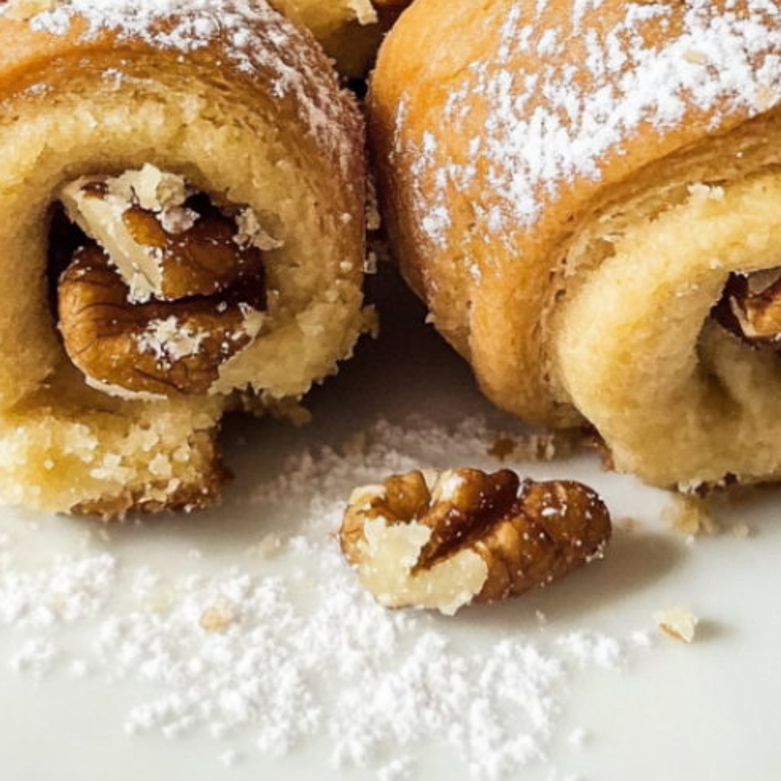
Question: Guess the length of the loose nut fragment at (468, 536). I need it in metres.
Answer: That's around 0.021 metres.

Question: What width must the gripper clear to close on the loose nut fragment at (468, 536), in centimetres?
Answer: Close to 1.0 centimetres.

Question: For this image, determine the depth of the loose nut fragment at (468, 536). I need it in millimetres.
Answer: 224 millimetres.

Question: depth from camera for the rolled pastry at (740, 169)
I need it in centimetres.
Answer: That's 22.0 centimetres.

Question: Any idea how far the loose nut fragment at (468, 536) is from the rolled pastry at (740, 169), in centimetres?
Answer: That's roughly 3.6 centimetres.

